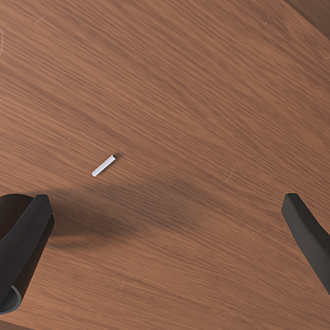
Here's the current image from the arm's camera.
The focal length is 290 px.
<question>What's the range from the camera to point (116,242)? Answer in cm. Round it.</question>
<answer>35 cm</answer>
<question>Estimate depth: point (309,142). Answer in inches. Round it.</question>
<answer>11 in</answer>
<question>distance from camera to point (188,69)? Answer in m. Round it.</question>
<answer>0.24 m</answer>
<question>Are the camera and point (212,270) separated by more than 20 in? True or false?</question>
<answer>False</answer>
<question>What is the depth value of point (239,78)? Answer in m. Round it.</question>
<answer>0.24 m</answer>
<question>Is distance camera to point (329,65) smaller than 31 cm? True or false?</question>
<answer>True</answer>
